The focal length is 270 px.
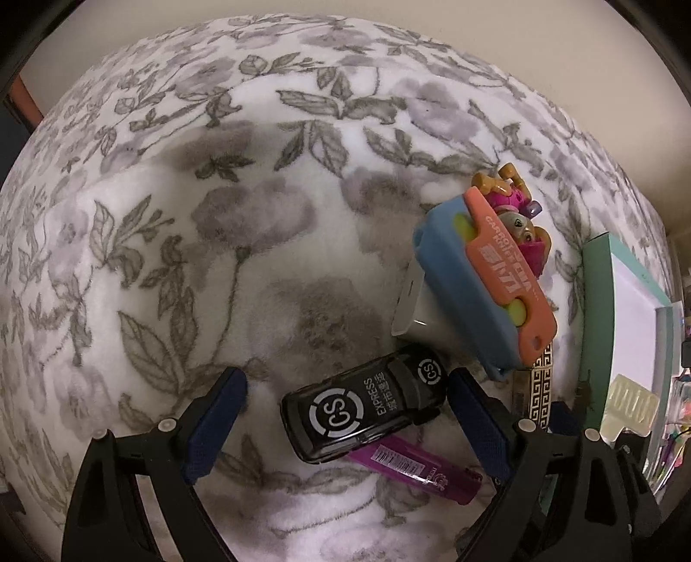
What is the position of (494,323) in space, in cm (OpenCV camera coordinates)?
(5.2, 0.9, 8.1)

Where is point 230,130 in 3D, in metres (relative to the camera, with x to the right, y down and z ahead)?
(-0.075, -0.109, 0.138)

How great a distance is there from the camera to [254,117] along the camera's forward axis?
0.466ft

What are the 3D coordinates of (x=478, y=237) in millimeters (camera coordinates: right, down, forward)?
(48, -21, 85)

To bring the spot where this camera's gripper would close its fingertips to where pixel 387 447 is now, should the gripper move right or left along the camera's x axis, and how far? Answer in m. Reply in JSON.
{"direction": "right", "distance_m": 0.019}

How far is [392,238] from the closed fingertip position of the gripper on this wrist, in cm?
6.9

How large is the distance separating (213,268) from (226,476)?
106 millimetres

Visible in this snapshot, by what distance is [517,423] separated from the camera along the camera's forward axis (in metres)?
0.068

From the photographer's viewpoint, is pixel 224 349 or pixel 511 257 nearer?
pixel 511 257

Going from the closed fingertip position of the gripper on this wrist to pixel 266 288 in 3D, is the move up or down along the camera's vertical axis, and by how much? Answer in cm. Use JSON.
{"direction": "up", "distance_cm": 3.9}

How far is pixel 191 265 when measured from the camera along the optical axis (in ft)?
0.394

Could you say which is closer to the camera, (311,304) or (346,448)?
(346,448)

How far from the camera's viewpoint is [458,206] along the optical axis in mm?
88

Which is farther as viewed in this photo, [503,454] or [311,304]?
[311,304]

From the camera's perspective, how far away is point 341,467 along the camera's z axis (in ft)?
0.353

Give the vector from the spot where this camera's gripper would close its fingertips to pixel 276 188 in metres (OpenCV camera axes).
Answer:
(-0.037, -0.094, 0.002)

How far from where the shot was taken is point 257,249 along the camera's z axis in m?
0.125

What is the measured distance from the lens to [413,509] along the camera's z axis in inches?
4.12

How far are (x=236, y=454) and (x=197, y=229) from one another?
0.117 m

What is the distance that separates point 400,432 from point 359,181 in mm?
131

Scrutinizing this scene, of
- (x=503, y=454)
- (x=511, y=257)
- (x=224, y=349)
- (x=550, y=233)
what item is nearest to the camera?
(x=503, y=454)

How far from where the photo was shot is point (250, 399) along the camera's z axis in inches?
4.36

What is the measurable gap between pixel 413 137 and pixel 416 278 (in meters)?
0.104

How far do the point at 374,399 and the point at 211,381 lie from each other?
0.077 meters

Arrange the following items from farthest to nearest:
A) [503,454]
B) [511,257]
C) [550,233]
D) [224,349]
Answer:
[550,233]
[224,349]
[511,257]
[503,454]

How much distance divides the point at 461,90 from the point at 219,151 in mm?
208

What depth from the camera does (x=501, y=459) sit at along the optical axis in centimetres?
6.2
